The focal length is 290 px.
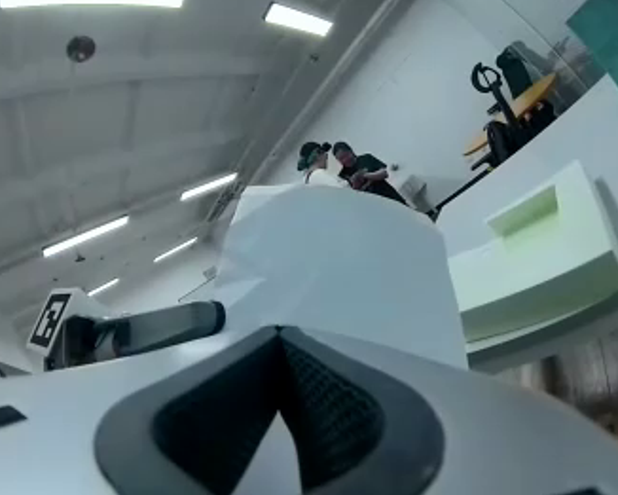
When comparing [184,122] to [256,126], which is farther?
[256,126]

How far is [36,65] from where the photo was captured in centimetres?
174.1

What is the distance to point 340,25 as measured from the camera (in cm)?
356.6

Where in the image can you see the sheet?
(336, 272)

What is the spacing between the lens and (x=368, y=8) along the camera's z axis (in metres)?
3.271

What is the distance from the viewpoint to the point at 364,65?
4.253 m

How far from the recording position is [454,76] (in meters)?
3.602

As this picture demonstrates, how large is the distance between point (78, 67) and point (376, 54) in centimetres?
435.1

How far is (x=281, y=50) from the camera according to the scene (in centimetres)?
421.9

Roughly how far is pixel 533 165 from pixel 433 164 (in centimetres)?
405.3

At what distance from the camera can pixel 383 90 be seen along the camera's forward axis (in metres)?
4.292

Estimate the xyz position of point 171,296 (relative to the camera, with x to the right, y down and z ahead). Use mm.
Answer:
(-3048, 1185, 6111)

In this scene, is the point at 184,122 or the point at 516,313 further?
the point at 184,122

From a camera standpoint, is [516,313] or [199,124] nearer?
[516,313]

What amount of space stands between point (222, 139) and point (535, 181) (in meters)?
5.489

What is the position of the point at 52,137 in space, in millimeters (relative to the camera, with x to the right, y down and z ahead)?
(-3171, -1225, 2582)

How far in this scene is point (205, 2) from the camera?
2.491 metres

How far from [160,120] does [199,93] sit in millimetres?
762
